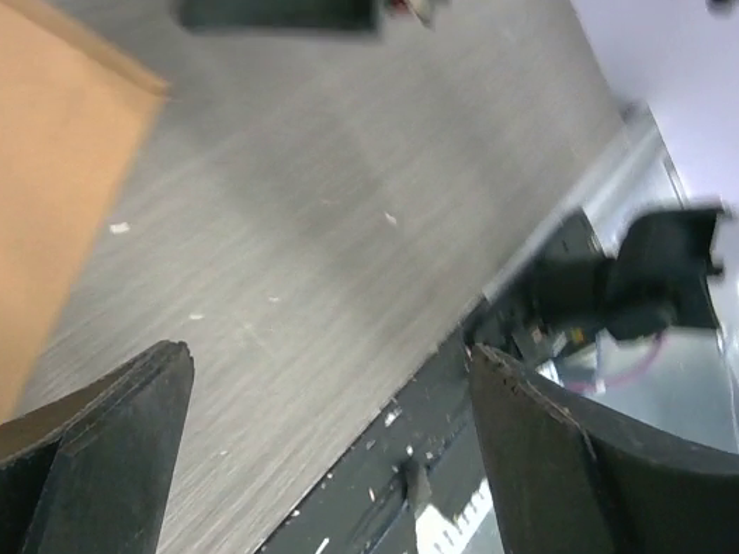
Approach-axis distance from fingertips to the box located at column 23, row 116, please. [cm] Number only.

12.7

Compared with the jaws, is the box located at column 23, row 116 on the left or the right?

left

